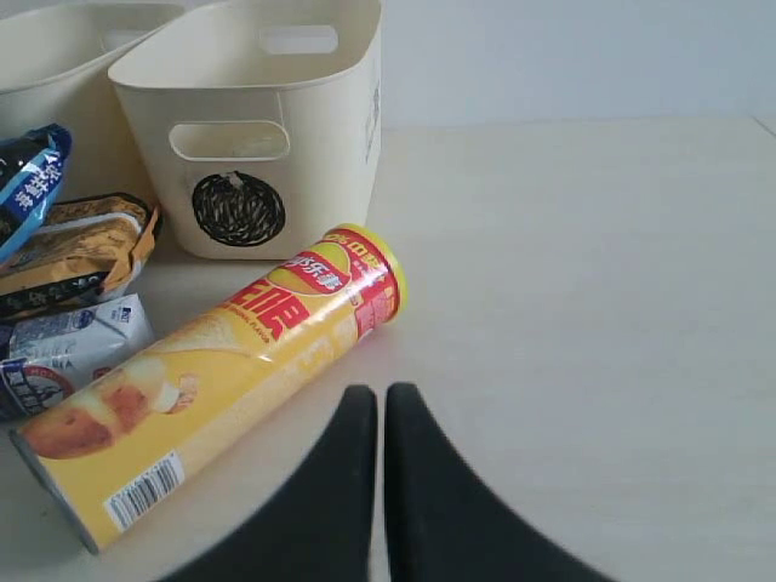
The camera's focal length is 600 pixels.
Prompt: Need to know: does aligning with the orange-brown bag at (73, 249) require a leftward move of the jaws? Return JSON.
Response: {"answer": true}

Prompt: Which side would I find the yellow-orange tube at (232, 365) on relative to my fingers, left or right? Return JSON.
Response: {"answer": "left"}

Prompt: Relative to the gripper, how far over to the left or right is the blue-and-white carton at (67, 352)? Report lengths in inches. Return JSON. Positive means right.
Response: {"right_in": -6.7}

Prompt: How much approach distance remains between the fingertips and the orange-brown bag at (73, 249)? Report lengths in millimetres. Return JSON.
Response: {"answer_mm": 244}

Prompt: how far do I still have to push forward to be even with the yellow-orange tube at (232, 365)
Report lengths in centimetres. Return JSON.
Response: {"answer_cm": 15.8}

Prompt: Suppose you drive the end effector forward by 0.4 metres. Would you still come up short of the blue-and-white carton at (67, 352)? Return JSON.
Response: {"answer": false}

